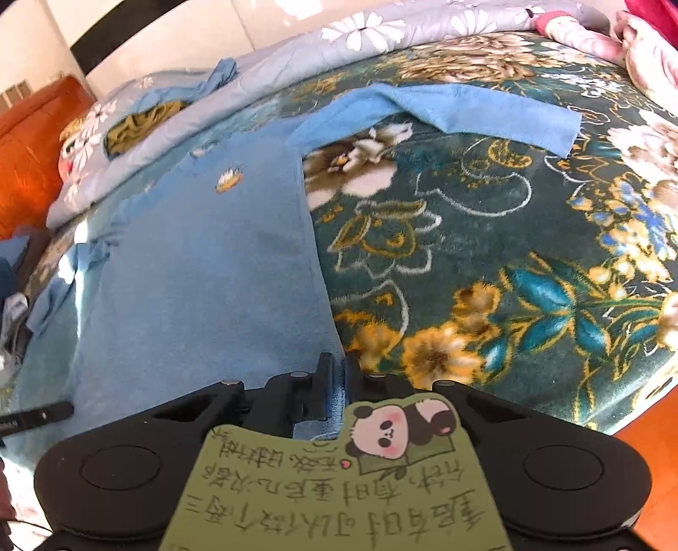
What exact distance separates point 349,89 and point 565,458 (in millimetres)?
542

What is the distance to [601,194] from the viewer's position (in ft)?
0.562

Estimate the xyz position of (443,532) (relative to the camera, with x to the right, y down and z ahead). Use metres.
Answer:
(0.015, 0.038, 0.035)

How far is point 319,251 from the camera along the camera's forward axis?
226mm

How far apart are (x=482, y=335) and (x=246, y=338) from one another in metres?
0.140

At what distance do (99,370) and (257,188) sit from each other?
0.809ft

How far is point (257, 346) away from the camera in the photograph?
0.175 meters

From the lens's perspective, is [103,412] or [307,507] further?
[103,412]

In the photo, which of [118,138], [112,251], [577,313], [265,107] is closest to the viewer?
[577,313]

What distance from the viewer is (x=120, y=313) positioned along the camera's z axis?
0.886 feet

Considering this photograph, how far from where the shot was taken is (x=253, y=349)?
0.173 metres

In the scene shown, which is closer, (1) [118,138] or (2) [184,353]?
(2) [184,353]

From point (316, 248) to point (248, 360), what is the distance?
9.6 cm

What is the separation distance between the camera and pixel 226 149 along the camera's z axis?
43.5cm

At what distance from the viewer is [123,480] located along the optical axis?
3.9 centimetres

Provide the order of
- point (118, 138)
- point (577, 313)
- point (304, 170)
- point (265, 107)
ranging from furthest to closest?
point (118, 138)
point (265, 107)
point (304, 170)
point (577, 313)

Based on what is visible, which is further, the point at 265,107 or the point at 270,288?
the point at 265,107

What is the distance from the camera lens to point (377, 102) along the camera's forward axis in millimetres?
299

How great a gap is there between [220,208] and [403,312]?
23.4 centimetres

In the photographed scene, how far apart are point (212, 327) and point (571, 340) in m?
0.228

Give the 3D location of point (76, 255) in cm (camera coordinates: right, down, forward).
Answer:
(-44.2, -4.6, 37.8)

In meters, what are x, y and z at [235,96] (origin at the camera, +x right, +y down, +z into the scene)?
(-0.237, -0.405, 0.570)

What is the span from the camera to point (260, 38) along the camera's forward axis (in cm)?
134.8
